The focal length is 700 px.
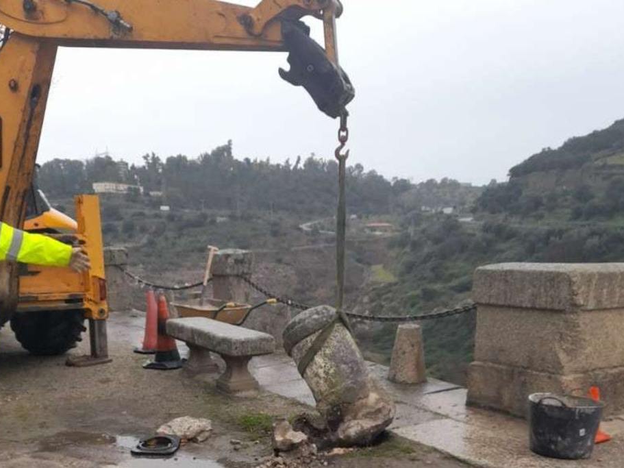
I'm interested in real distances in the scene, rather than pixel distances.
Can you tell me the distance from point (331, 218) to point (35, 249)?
5666 cm

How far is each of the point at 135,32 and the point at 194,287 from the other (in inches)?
218

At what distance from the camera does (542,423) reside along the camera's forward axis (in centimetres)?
460

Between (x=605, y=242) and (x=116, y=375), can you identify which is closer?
(x=116, y=375)

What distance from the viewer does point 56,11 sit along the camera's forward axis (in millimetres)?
5989

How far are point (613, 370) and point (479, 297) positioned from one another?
3.74 ft

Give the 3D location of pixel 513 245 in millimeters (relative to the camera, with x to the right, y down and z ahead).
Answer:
(12410, 719, 43430)

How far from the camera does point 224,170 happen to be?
6633cm

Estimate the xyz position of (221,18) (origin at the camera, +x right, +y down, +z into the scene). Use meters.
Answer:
(-0.77, -1.83, 5.96)

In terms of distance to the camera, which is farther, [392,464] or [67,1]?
[67,1]

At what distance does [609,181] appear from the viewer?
48986 mm

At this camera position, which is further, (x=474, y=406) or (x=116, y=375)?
(x=116, y=375)

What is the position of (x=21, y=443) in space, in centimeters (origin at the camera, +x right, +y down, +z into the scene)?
(-214, 155, 514)

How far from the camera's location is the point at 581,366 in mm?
5244

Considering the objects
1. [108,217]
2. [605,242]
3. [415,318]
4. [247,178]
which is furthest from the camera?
[247,178]

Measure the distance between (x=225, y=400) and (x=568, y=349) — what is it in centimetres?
293

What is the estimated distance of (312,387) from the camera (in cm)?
490

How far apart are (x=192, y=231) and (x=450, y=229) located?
18.4 meters

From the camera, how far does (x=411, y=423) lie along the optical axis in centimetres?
539

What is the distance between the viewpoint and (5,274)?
6.34 metres

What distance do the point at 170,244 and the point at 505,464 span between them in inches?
1571

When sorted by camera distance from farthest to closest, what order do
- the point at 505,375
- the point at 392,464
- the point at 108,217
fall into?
the point at 108,217
the point at 505,375
the point at 392,464

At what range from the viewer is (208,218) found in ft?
174
